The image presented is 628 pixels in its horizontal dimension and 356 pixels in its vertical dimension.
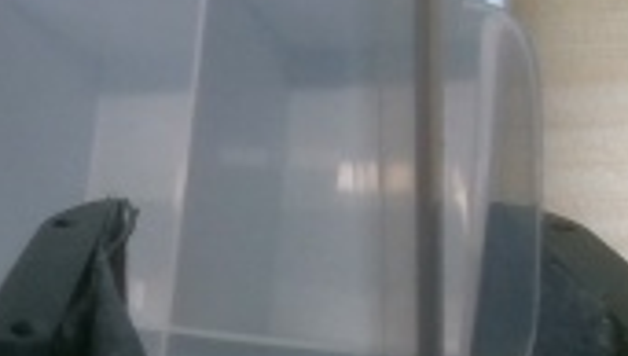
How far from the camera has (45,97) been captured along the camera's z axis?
0.225 metres

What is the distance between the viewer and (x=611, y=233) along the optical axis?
19.5 cm

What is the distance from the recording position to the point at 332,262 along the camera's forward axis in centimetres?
20.1

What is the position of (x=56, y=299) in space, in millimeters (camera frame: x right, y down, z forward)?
(-27, 13, 80)

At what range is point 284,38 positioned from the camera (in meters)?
0.203

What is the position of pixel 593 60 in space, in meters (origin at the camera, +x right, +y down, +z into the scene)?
(0.067, -0.028, 0.203)

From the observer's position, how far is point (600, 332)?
0.083 m

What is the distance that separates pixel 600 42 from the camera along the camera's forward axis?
0.203m

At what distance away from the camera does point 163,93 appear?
0.745 feet

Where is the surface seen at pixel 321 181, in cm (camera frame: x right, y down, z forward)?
(0.1, 0.1, 20.6)

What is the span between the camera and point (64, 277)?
0.279 feet

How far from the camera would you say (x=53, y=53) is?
0.734 ft
